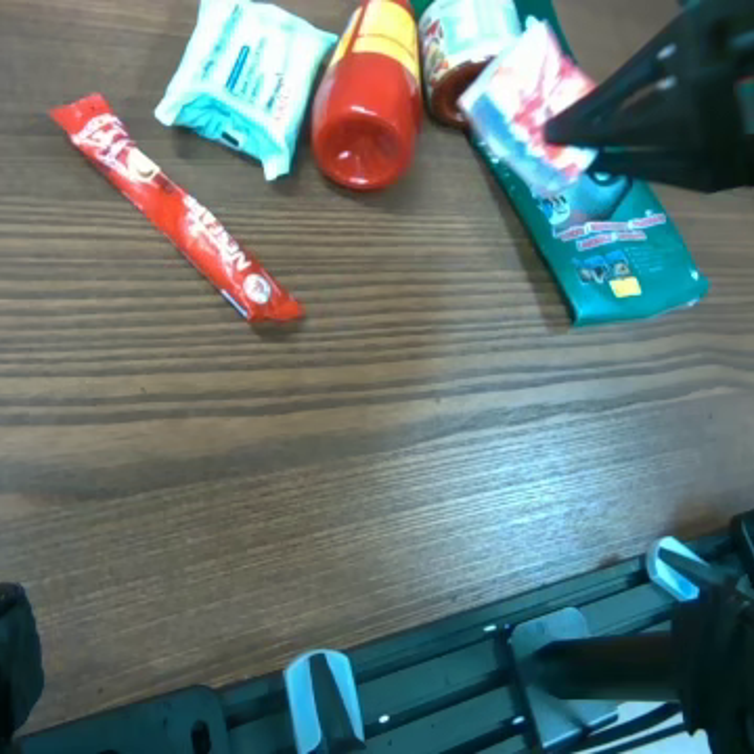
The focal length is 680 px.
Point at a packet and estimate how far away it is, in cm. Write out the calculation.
Location: (241, 84)
Edges: (183, 55), (305, 107)
Span in the image = √((305 − 183)² + (107 − 55)²) = 133 px
Actual span ≈ 6.8 cm
Depth = focal length × actual span / span in the image = 680 × 6.8 / 133 = 34.8 cm
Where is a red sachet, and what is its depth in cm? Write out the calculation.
Location: (185, 220)
Edges: (72, 103), (278, 320)
Span in the image = √((278 − 72)² + (320 − 103)²) = 299 px
Actual span ≈ 14.8 cm
Depth = focal length × actual span / span in the image = 680 × 14.8 / 299 = 33.7 cm
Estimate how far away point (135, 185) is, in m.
0.331
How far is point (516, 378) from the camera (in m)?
0.393
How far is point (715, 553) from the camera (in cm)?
38.0
